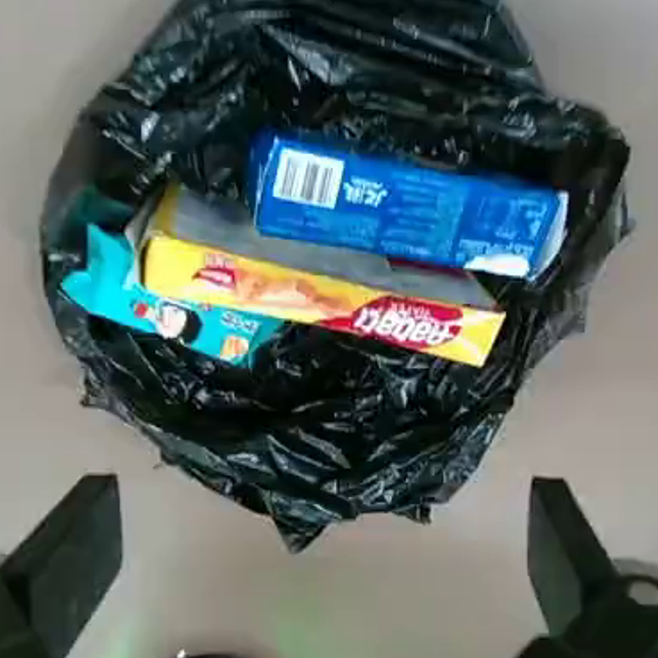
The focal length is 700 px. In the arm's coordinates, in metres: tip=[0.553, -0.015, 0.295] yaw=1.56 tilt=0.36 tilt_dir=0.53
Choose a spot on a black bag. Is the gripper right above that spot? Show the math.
Black bag: pixel (381, 47)
Where the gripper would land: (272, 173)
Gap right in the picture: about 0.065 m
Gap up in the picture: about 0.060 m
Picture right, in the arm's axes = (cos(yaw), sin(yaw)) = (cos(1.56), sin(1.56)) = (0.011, 1.000)
Picture up, in the arm's axes = (-sin(yaw), cos(yaw)) = (-1.000, 0.011)
Move = gap right * picture right + gap up * picture up = 0.065 * (0.011, 1.000) + 0.060 * (-1.000, 0.011) = (-0.059, 0.066) m
Target = tip + move = (0.553, -0.015) + (-0.059, 0.066) = (0.494, 0.051) m
Length of the move = sqrt((-0.059)^2 + 0.066^2) = 0.089 m
Lined up (within 0.02 m)? 0.089 >= 0.02, so no
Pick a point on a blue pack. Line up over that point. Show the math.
Blue pack: pixel (317, 192)
Where the gripper would land: (272, 173)
Gap right in the picture: about 0.023 m
Gap up in the picture: about -0.012 m
Picture right, in the arm's axes = (cos(yaw), sin(yaw)) = (cos(1.56), sin(1.56)) = (0.011, 1.000)
Picture up, in the arm's axes = (-sin(yaw), cos(yaw)) = (-1.000, 0.011)
Move = gap right * picture right + gap up * picture up = 0.023 * (0.011, 1.000) + (-0.012) * (-1.000, 0.011) = (0.012, 0.023) m
Target = tip + move = (0.553, -0.015) + (0.012, 0.023) = (0.565, 0.008) m
Length of the move = sqrt(0.012^2 + 0.023^2) = 0.026 m
Lined up to begin with (within 0.02 m)? 0.026 >= 0.02, so no
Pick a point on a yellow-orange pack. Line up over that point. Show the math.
Yellow-orange pack: pixel (206, 254)
Where the gripper would land: (272, 173)
Gap right in the picture: about -0.038 m
Gap up in the picture: about -0.030 m
Picture right, in the arm's axes = (cos(yaw), sin(yaw)) = (cos(1.56), sin(1.56)) = (0.011, 1.000)
Picture up, in the arm's axes = (-sin(yaw), cos(yaw)) = (-1.000, 0.011)
Move = gap right * picture right + gap up * picture up = -0.038 * (0.011, 1.000) + (-0.030) * (-1.000, 0.011) = (0.030, -0.038) m
Target = tip + move = (0.553, -0.015) + (0.030, -0.038) = (0.583, -0.053) m
Length of the move = sqrt(0.030^2 + (-0.038)^2) = 0.048 m
Lined up to begin with (within 0.02 m)? 0.048 >= 0.02, so no
